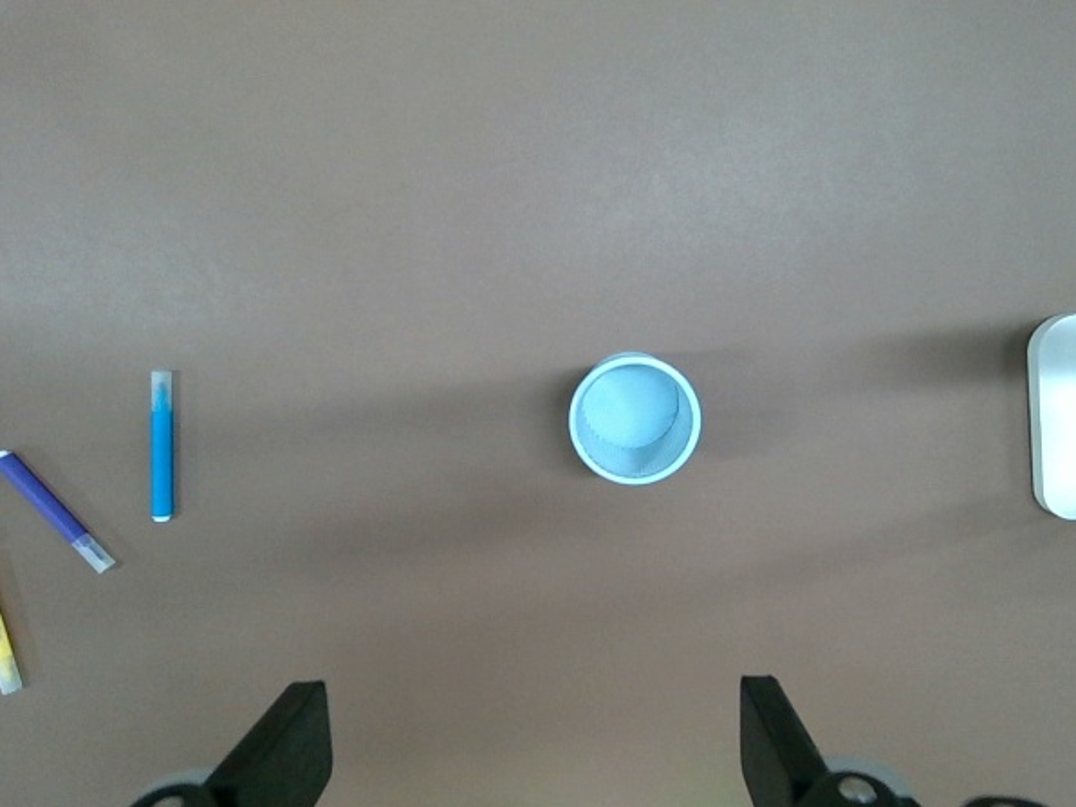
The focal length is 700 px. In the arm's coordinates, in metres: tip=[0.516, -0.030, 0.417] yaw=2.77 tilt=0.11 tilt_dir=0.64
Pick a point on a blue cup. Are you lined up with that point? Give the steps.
Blue cup: pixel (632, 417)
Where the gripper would land: (593, 403)
Gap right in the image: about 0.033 m
Gap up in the image: about -0.012 m
Image right, in the arm's axes = (cos(yaw), sin(yaw)) = (cos(2.77), sin(2.77)) = (-0.932, 0.363)
Image up, in the arm's axes = (-sin(yaw), cos(yaw)) = (-0.363, -0.932)
Move = gap right * image right + gap up * image up = 0.033 * (-0.932, 0.363) + (-0.012) * (-0.363, -0.932) = (-0.026, 0.023) m
Goal = tip + move = (0.516, -0.030) + (-0.026, 0.023) = (0.490, -0.007) m
Length of the move = sqrt((-0.026)^2 + 0.023^2) = 0.035 m
Lined up (within 0.02 m)? 0.035 >= 0.02, so no
